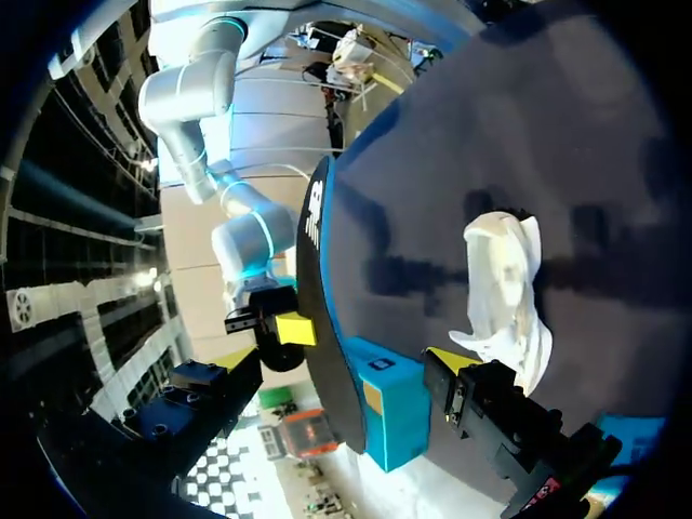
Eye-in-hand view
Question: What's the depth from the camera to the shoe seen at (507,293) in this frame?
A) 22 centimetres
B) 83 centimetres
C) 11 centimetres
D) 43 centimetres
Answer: A

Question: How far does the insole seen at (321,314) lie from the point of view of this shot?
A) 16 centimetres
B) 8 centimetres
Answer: A

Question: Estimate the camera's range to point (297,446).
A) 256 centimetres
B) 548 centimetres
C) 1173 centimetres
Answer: A

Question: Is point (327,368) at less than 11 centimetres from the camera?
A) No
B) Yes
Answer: A

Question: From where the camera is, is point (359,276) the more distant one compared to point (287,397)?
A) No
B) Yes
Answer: A

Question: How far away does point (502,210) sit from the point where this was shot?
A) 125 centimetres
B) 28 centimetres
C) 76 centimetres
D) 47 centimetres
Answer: B

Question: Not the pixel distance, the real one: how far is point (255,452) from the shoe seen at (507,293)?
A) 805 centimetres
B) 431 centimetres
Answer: A

